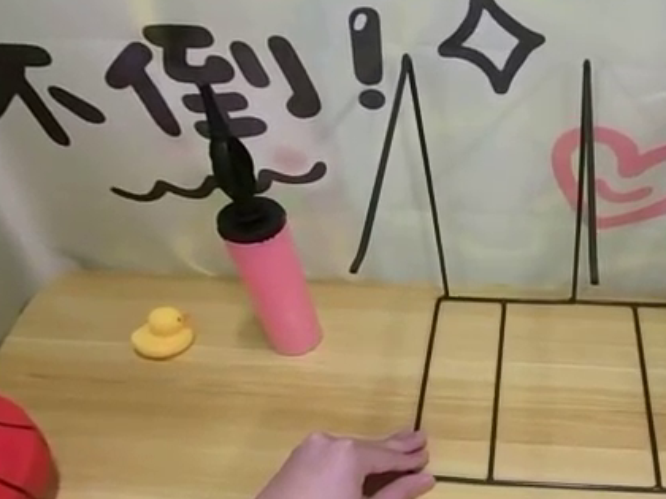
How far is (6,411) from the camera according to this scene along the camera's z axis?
57.6 cm

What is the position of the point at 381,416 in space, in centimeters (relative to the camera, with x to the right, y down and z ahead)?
(3.9, 15.4, 61.4)

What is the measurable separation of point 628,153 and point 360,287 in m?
0.30

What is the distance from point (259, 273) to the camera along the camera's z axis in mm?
617

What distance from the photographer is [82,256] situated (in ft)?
2.60

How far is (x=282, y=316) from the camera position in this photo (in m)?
0.66

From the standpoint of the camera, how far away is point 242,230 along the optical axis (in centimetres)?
58.5

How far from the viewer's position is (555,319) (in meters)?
0.66

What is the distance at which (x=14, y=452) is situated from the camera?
1.827 feet

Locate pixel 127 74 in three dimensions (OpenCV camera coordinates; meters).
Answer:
(-0.143, -0.138, 0.603)

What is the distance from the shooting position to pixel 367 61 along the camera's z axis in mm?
542

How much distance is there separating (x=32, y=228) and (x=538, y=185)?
1.546 ft

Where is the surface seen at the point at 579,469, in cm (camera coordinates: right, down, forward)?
(18.8, 18.9, 53.8)

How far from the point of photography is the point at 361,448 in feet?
1.70
